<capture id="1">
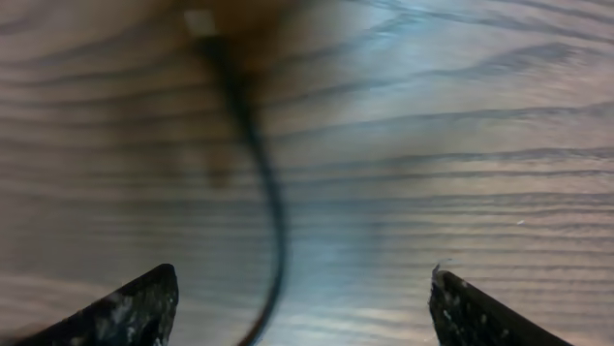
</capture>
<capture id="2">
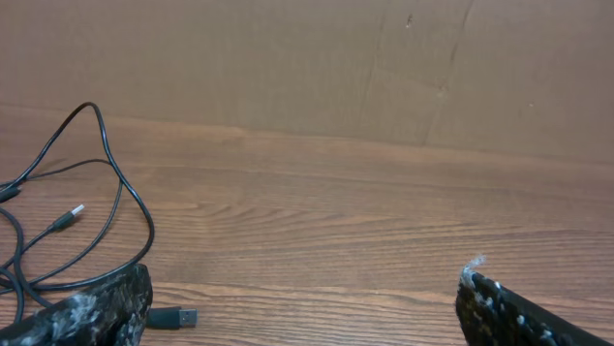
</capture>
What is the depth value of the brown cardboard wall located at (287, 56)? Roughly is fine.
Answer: ~56 cm
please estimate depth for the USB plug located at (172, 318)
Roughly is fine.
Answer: ~25 cm
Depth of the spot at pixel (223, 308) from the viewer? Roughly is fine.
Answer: ~27 cm
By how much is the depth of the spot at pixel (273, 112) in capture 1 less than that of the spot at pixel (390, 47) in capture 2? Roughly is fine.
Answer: 45 cm
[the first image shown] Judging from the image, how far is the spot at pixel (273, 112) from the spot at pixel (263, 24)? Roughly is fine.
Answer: ~3 cm
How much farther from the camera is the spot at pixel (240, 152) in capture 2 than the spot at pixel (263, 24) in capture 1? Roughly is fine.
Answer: 43 cm
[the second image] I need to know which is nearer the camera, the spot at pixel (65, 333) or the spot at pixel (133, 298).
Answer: The spot at pixel (65, 333)
